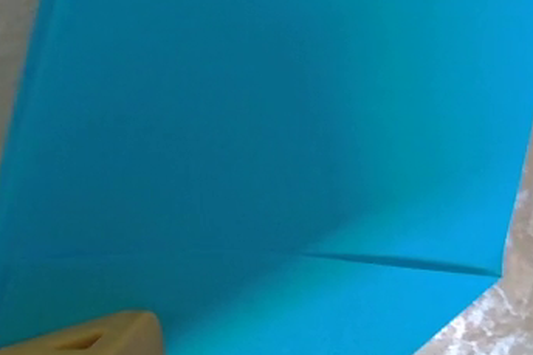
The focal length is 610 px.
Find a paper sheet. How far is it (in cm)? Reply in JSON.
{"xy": [318, 22], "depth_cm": 10.5}
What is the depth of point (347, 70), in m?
0.108
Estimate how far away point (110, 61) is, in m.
0.091
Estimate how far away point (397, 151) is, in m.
0.115
